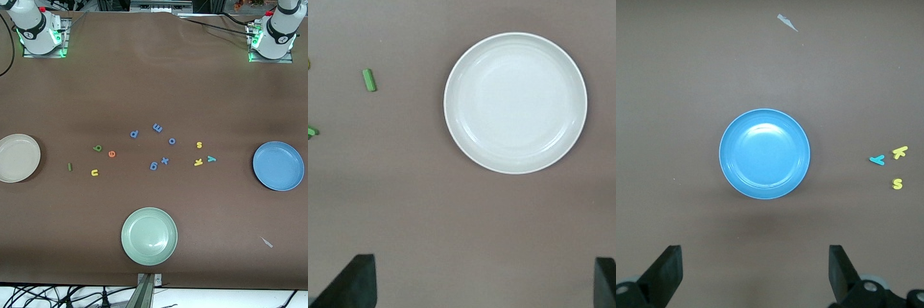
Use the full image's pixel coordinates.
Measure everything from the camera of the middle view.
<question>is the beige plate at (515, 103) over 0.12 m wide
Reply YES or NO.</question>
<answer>YES</answer>
